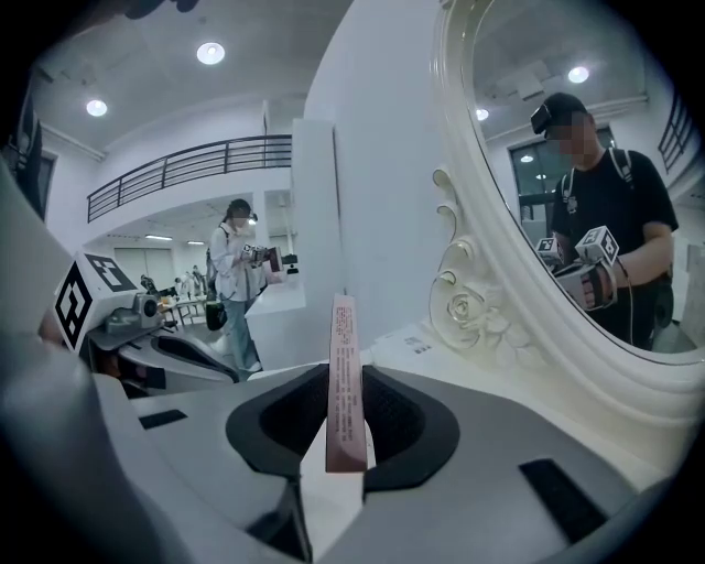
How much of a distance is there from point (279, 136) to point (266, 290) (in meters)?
3.321

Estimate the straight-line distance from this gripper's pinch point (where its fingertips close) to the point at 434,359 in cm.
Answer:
22.4

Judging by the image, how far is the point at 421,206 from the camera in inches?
13.40

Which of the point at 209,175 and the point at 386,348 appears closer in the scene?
the point at 386,348

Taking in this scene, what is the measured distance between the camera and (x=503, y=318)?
0.586 feet

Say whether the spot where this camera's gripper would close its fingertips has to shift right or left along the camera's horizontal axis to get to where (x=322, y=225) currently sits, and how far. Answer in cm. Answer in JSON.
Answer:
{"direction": "left", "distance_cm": 15.8}

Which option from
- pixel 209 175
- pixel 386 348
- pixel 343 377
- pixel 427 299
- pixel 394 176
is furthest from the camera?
pixel 209 175

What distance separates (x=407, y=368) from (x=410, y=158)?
0.456 metres

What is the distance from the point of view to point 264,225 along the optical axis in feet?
9.080

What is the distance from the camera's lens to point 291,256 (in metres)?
2.271

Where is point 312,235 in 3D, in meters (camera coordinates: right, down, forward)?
(-0.218, -0.270, 0.893)

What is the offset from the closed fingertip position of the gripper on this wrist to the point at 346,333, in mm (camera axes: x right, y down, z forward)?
(3, -16, 16)

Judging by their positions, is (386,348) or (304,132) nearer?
(386,348)

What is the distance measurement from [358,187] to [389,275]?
1.338 ft

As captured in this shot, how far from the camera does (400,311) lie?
0.481 m

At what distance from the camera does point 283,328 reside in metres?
0.924

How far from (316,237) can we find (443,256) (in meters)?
0.756

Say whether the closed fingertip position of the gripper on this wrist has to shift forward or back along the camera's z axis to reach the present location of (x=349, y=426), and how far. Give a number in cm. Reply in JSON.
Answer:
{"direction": "back", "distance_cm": 2.5}

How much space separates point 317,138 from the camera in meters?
0.791

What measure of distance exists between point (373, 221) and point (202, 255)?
478.9cm

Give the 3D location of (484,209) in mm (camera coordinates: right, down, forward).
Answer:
(175, -98, 176)

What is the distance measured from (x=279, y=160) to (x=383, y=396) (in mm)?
3870

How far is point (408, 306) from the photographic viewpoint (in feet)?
1.447

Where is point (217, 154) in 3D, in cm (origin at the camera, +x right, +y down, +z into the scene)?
(-260.1, -250.7, 222.6)

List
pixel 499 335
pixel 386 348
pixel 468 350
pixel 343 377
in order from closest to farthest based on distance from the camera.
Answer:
pixel 343 377 → pixel 499 335 → pixel 468 350 → pixel 386 348

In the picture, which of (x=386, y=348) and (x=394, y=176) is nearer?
(x=386, y=348)

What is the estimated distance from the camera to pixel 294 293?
126.7 centimetres
